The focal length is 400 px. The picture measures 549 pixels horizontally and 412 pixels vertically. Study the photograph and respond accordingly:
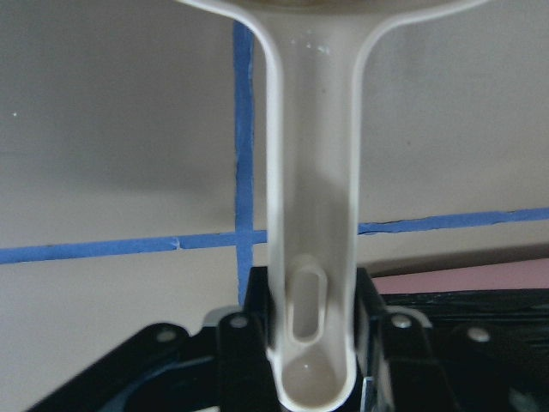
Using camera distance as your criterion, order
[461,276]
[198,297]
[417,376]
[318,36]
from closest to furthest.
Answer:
[417,376]
[318,36]
[198,297]
[461,276]

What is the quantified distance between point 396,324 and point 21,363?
240 millimetres

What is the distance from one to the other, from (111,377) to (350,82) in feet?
0.380

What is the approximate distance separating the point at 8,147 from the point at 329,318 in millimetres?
168

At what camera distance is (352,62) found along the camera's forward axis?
0.462 feet

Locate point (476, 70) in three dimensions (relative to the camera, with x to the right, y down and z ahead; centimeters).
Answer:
(10.8, -7.4, 22.3)

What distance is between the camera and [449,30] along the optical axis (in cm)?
21.1

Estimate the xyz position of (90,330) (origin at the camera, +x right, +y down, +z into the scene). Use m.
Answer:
(-0.116, 0.076, 0.243)

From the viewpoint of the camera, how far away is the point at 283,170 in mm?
147

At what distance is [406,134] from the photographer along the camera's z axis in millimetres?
231

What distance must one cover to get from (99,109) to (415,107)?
0.543 ft

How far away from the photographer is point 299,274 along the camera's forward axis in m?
0.150

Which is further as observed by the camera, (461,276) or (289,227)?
(461,276)

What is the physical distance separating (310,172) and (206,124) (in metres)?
0.082

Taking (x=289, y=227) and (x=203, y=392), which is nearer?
(x=203, y=392)

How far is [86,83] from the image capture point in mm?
186

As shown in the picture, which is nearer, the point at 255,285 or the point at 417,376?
the point at 417,376

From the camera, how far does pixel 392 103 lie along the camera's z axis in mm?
221

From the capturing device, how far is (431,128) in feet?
0.762

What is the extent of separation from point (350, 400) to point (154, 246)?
13.1 centimetres

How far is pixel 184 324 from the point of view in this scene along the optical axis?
0.839ft

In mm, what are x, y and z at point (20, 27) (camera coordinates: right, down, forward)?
(-112, -76, 171)

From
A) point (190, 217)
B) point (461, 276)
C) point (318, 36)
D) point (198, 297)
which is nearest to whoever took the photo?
point (318, 36)
